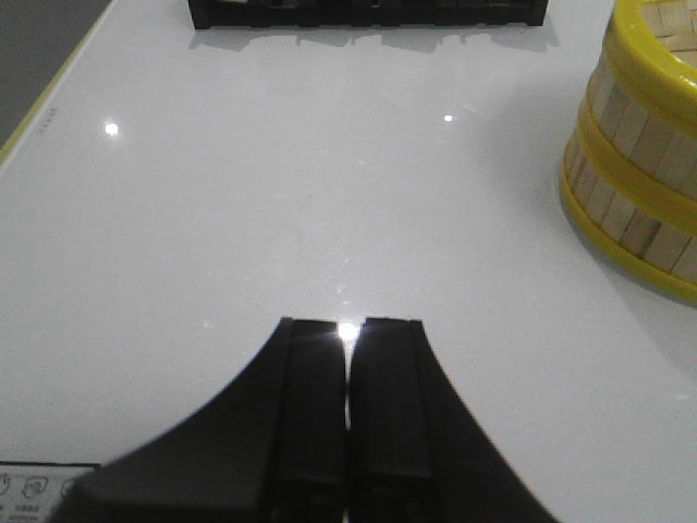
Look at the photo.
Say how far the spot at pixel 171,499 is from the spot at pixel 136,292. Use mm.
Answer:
347 millimeters.
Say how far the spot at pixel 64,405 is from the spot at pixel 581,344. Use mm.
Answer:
322 millimeters.
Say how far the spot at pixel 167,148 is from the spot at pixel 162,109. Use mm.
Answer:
65 millimeters.
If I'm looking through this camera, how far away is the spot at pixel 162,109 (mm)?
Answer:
535 millimeters.
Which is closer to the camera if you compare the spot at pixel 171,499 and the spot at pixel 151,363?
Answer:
The spot at pixel 171,499.
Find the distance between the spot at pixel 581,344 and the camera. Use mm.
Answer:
342 millimeters.
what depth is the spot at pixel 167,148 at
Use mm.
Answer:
493 millimeters.
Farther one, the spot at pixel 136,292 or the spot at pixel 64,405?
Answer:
The spot at pixel 136,292.
